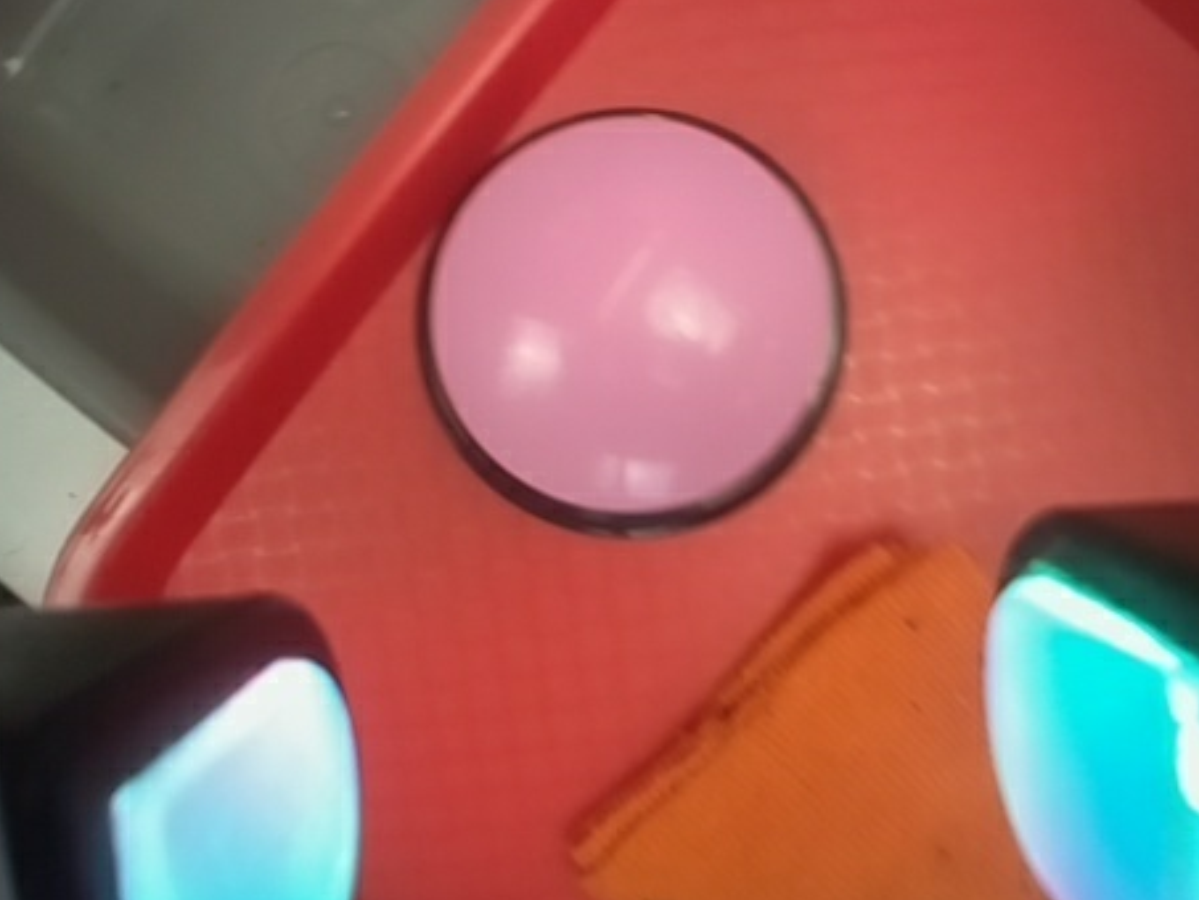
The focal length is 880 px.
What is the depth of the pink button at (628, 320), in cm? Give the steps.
True size ≈ 7.2 cm
Edge pixels: (469, 193), (793, 453)
Size in pixels = √((793 - 469)² + (453 - 193)²) = 415 px
Depth = focal length × true size / size in pixels = 880 × 7.2 / 415 = 15.3 cm
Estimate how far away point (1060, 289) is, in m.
0.19
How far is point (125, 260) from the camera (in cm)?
22.2
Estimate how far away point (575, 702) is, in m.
0.18
